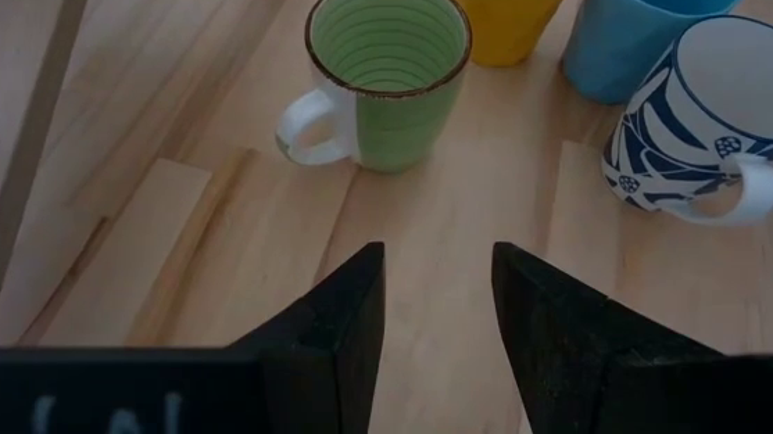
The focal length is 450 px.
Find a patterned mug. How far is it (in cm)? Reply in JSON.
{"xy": [732, 106], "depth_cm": 25.4}
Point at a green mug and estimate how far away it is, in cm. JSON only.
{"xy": [387, 25], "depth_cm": 26.8}
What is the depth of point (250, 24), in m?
0.371
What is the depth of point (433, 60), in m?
0.269
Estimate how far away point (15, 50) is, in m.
0.162
